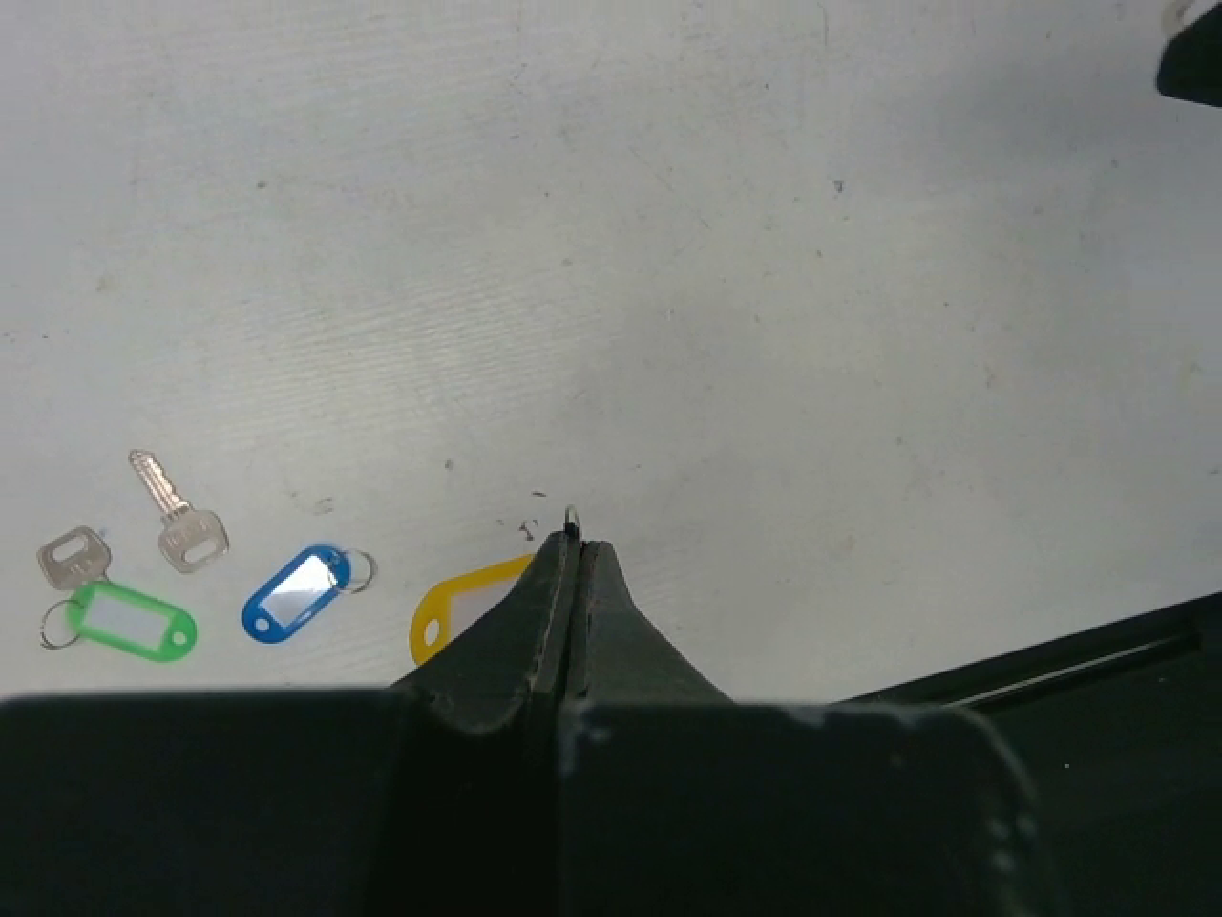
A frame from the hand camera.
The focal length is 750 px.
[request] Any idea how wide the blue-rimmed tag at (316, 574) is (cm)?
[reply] About 2.1 centimeters.
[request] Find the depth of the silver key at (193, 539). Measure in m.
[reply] Looks like 0.298 meters.
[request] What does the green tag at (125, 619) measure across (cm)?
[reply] About 2.3 centimeters.
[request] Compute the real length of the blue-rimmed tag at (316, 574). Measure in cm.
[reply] Maybe 5.0 centimeters.
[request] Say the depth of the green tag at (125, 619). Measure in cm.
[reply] Around 29.5 centimeters.
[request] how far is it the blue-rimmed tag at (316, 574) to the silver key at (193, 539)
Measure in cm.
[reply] About 5.0 centimeters, straight-line.
